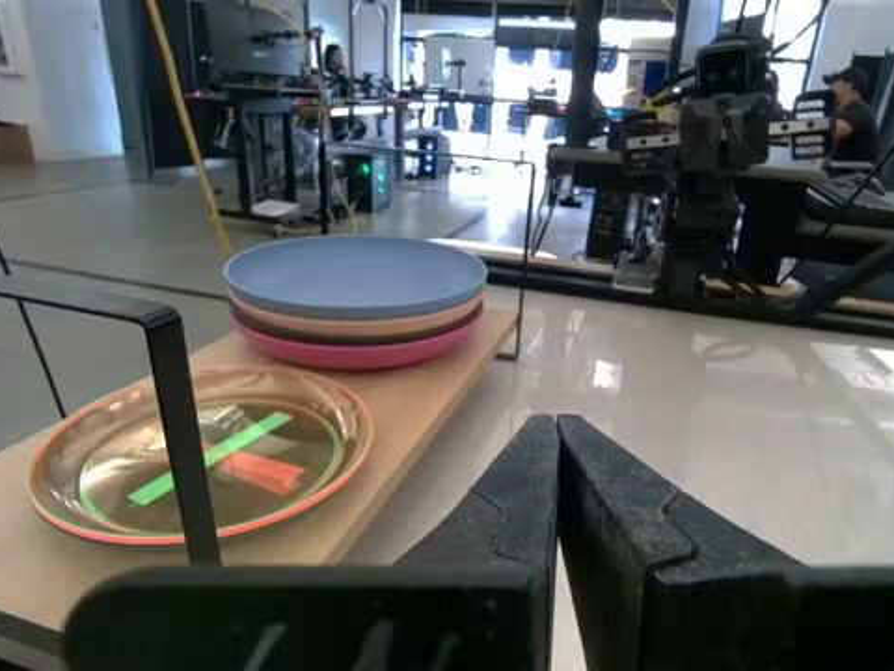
Prompt: Fingertips: closer than 10 centimeters to the pink plate @ x=341, y=356?
Response: no

